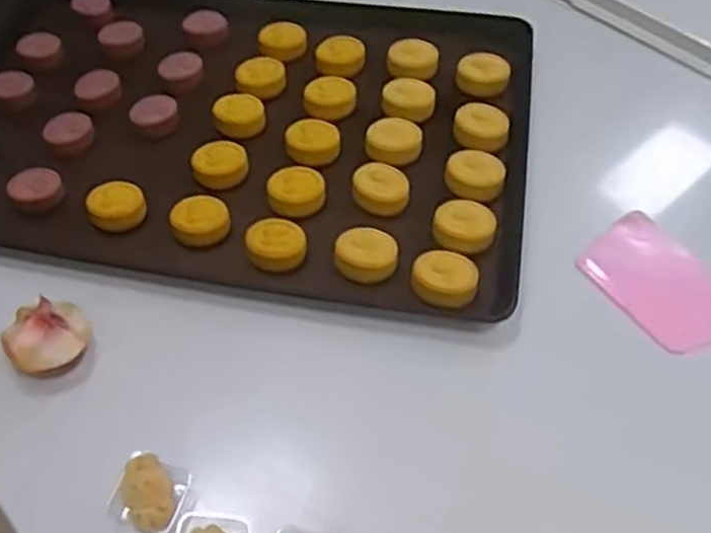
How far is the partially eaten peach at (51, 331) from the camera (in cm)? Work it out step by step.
Opposite edges: (0, 336), (91, 336)
True size: about 7.3 cm
Size in pixels = 91 - 0 = 91 px
Focal length: about 780 px
Distance from the camera = focal length * true size / size in pixels = 780 * 7.3 / 91 = 62.6 cm
